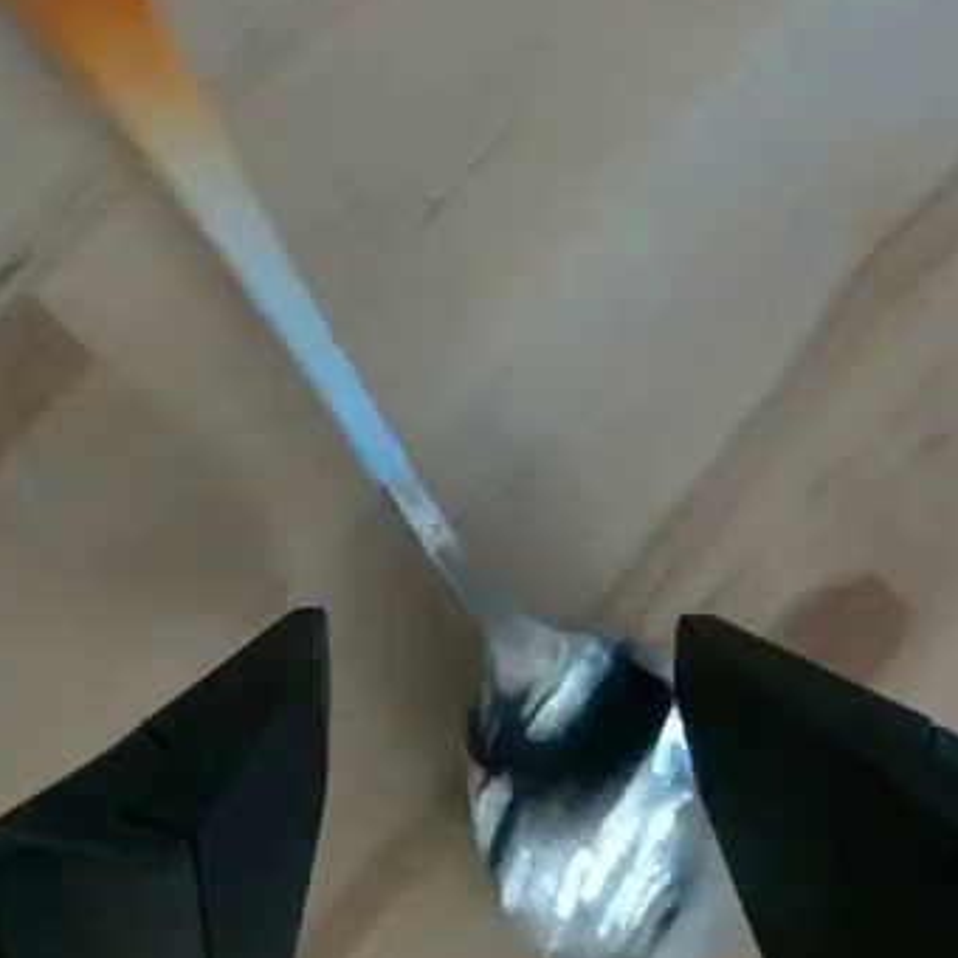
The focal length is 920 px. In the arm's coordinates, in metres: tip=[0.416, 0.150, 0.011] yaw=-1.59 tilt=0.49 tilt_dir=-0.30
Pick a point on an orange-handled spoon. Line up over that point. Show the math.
Orange-handled spoon: pixel (570, 750)
Going straight down, the gripper lands at: (510, 642)
Offset right in the picture: about 0.008 m
Offset up in the picture: about -0.014 m
Picture right, in the arm's axes = (cos(yaw), sin(yaw)) = (cos(-1.59), sin(-1.59)) = (-0.019, -1.000)
Picture up, in the arm's axes = (-sin(yaw), cos(yaw)) = (1.000, -0.019)
Move = offset right * picture right + offset up * picture up = 0.008 * (-0.019, -1.000) + (-0.014) * (1.000, -0.019) = (-0.014, -0.008) m
Goal = tip + move = (0.416, 0.150) + (-0.014, -0.008) = (0.402, 0.142) m
Length of the move = sqrt((-0.014)^2 + (-0.008)^2) = 0.016 m
Lined up before the move (within 0.02 m)? 0.016 < 0.02, so yes
